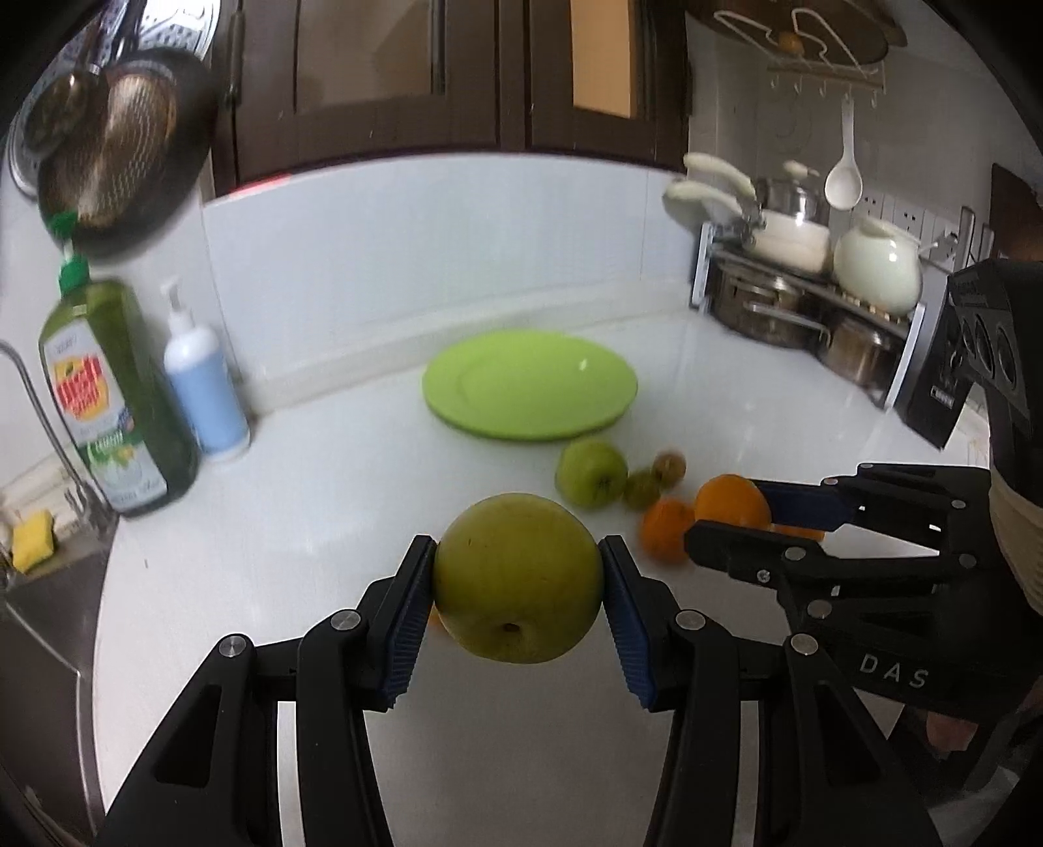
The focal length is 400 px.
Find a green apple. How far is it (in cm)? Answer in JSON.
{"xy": [519, 577], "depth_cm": 9.3}
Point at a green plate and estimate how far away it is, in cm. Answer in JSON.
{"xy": [508, 384], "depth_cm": 42.3}
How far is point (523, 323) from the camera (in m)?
0.517
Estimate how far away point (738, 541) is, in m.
0.121
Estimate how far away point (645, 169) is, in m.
0.484
